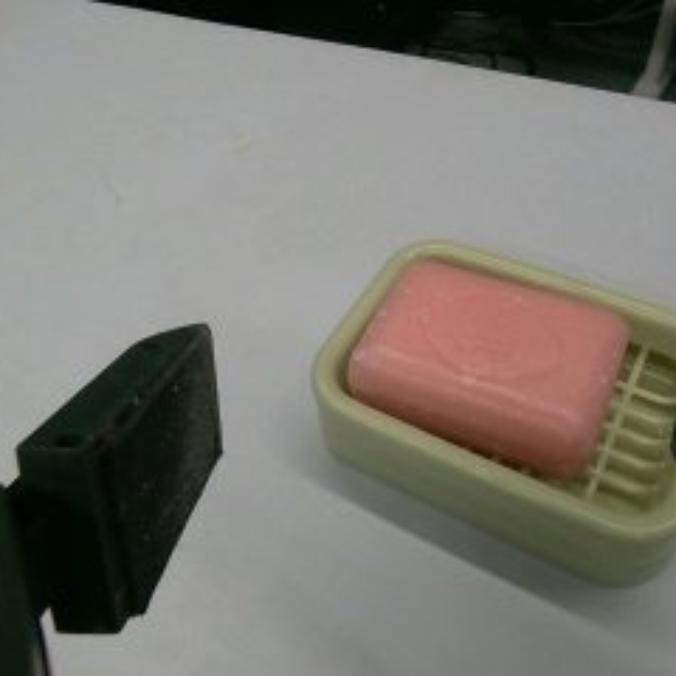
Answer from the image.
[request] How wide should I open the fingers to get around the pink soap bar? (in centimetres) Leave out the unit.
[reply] 7.4
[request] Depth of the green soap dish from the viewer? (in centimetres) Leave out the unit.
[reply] 16.4
